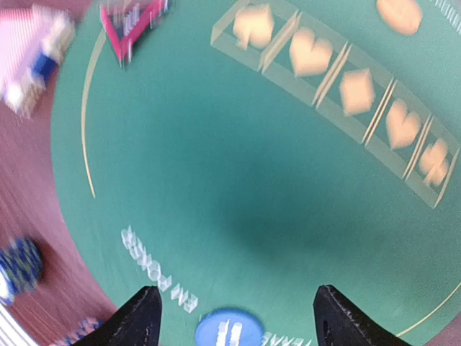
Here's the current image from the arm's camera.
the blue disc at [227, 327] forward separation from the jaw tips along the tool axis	3.0 centimetres
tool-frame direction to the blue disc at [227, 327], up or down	down
